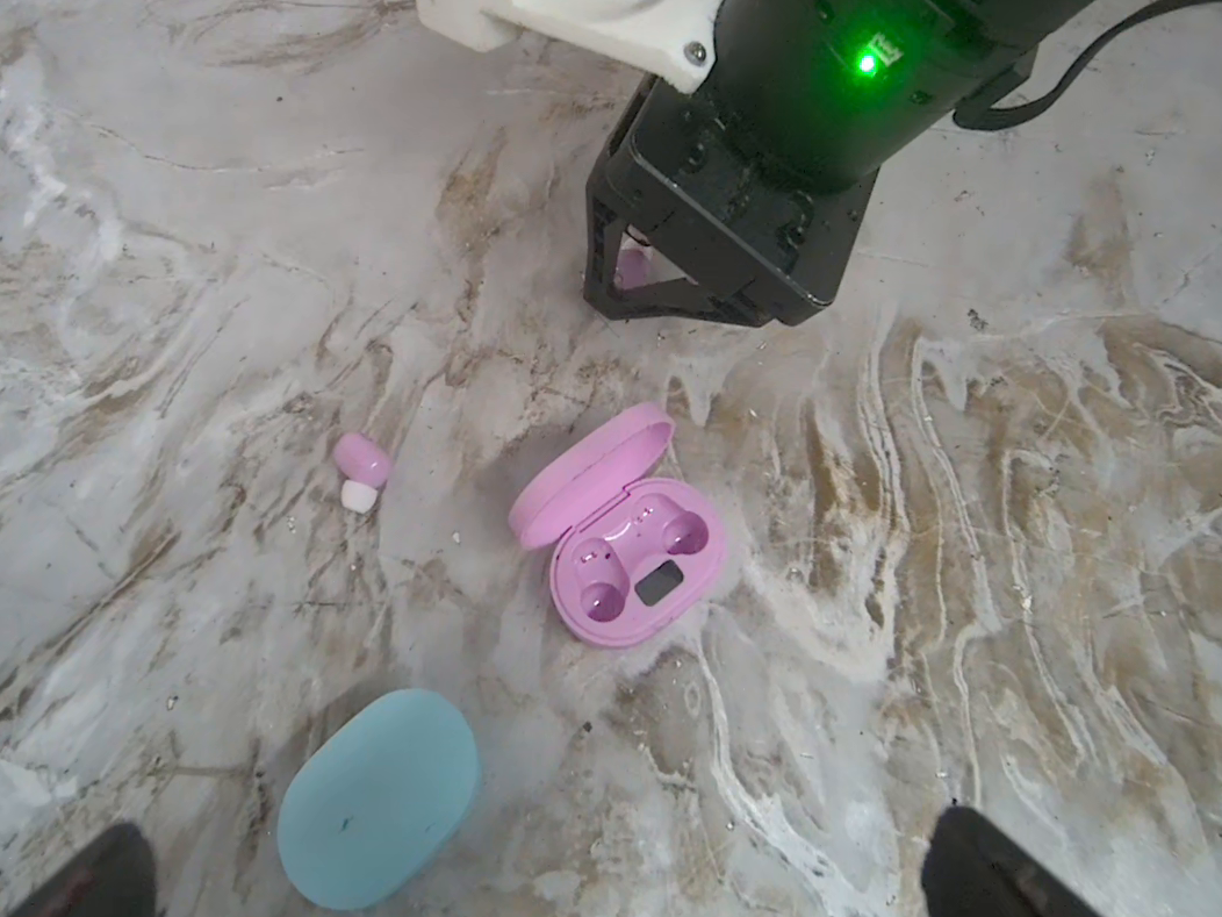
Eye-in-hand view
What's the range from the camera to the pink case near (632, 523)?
Approximately 24.8cm.

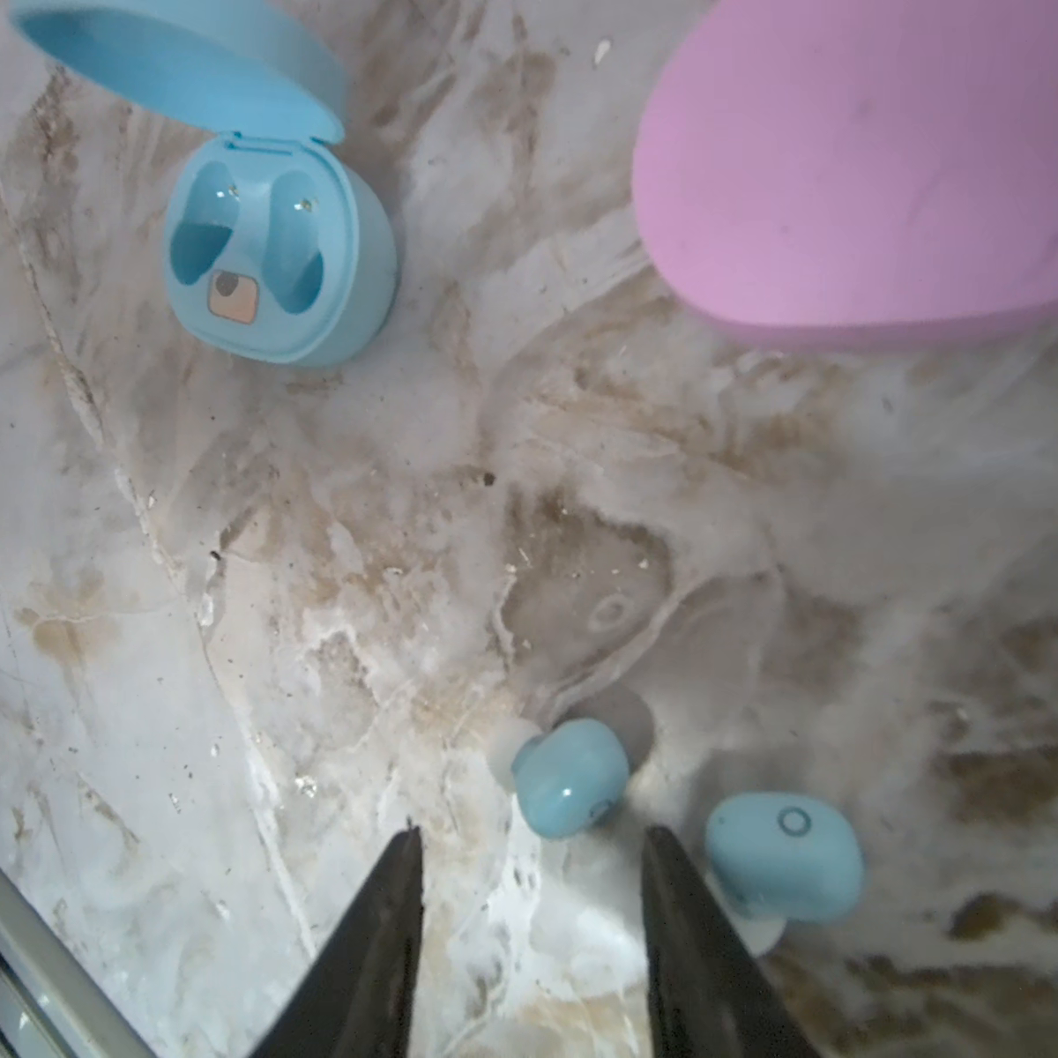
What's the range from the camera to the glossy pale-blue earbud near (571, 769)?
Approximately 9.8cm.

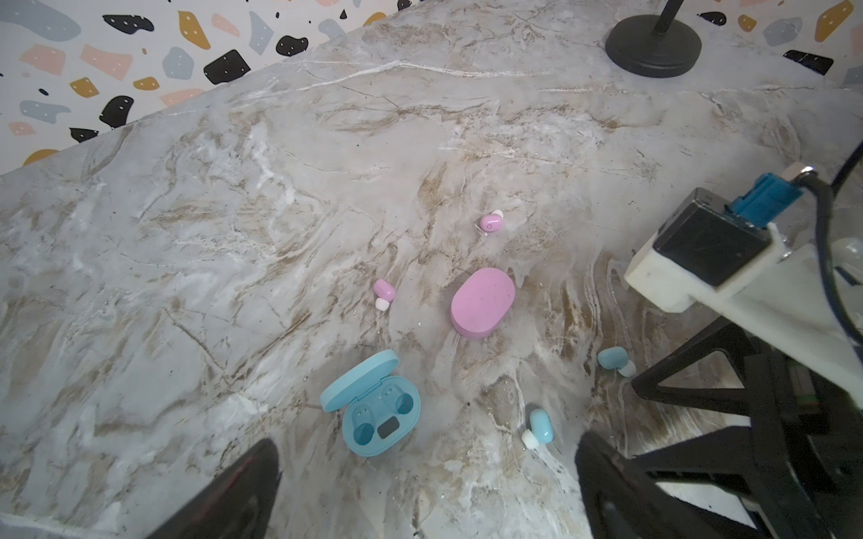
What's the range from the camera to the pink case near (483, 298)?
Approximately 24.3cm.

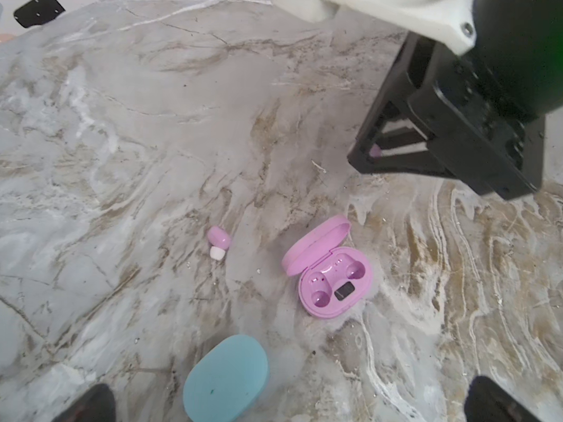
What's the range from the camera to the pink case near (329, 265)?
Approximately 26.6cm.

